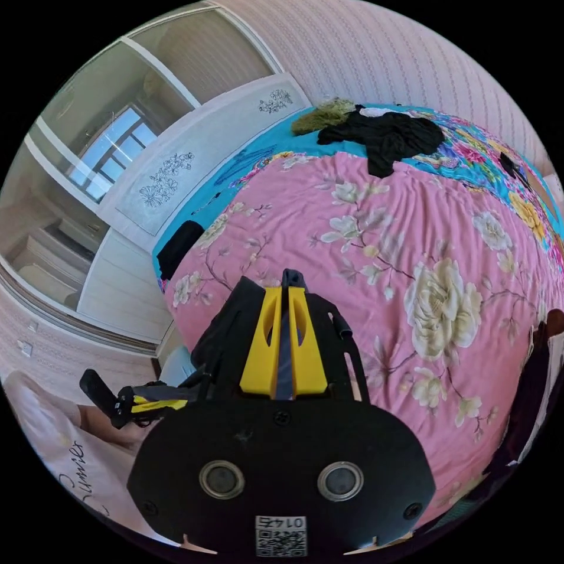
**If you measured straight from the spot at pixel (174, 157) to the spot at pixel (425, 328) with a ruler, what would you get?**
about 48.7 in

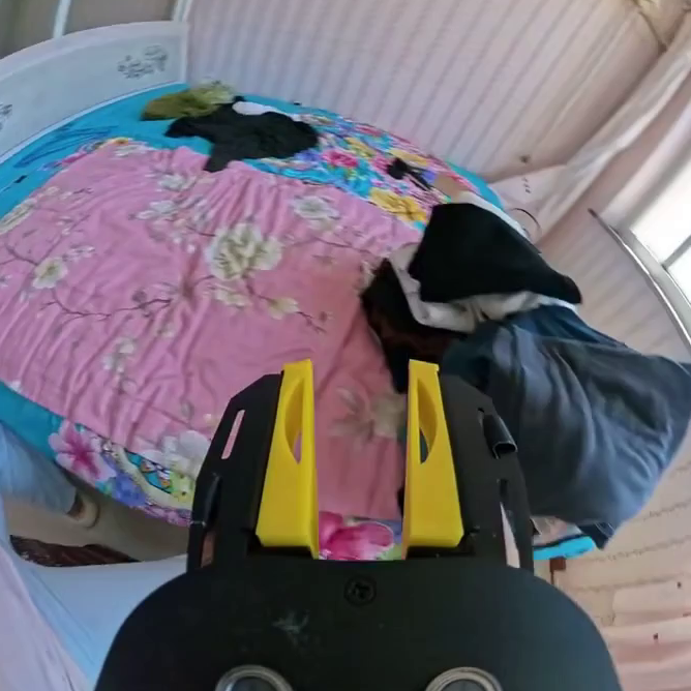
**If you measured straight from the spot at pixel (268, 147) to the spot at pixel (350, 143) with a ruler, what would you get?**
about 17.5 in

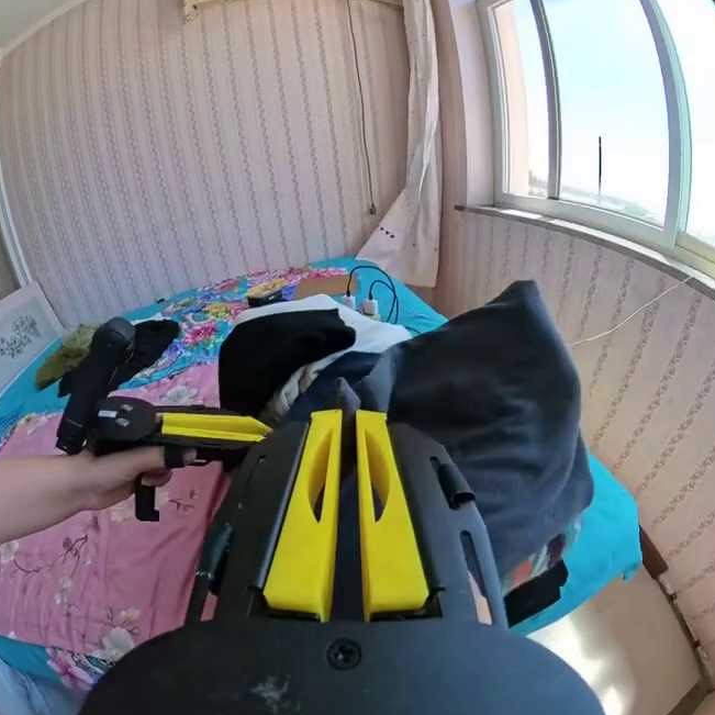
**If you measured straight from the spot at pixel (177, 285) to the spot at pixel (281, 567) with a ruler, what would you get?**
about 81.7 in

